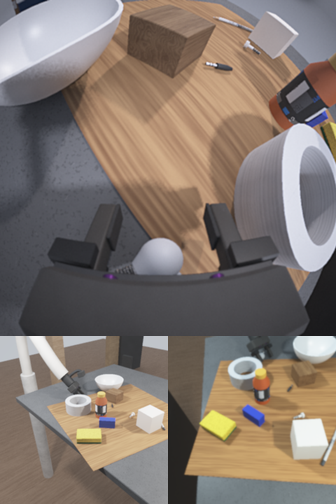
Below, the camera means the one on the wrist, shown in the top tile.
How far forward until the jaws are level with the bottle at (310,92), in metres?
about 0.048 m

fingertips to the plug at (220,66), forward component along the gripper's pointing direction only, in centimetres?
about 11.2 cm

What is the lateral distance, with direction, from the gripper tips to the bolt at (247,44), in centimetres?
right 13.3 cm

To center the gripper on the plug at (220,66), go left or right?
right

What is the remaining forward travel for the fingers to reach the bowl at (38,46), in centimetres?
about 8.8 cm

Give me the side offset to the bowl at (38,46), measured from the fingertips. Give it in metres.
left 0.138 m

